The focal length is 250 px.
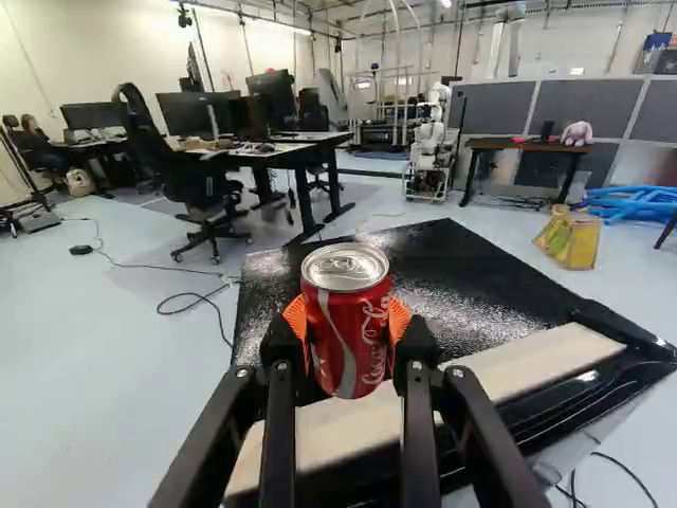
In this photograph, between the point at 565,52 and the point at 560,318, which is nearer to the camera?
the point at 560,318

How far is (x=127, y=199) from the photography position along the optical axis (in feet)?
11.939

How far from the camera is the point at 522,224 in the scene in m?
2.434

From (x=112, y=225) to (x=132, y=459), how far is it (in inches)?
114.26

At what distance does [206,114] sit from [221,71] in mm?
4248

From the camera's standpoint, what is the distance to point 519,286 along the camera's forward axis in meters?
0.382

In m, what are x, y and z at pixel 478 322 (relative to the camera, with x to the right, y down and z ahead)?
(0.172, 0.077, 0.330)

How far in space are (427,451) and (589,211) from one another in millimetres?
3441

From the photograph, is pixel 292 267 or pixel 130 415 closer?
pixel 292 267

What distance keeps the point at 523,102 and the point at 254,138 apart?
109.99 inches

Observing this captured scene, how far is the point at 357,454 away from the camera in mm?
211

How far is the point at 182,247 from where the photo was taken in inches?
88.19

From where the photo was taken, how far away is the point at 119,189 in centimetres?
414.7

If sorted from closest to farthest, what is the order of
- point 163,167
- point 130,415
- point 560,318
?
point 560,318 < point 130,415 < point 163,167

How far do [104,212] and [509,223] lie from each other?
4.792 m

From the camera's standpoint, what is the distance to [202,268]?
192.2 centimetres

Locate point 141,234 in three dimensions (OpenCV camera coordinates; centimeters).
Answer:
(-209.2, -29.8, 253.4)

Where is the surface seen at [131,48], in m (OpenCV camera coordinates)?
(-3.601, -3.596, 4.034)

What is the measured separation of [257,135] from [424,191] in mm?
1811

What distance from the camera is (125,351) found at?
126.9cm

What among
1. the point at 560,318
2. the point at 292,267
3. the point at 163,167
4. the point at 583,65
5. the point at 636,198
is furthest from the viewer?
the point at 583,65

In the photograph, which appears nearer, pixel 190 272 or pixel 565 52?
pixel 190 272

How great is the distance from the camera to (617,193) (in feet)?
8.362
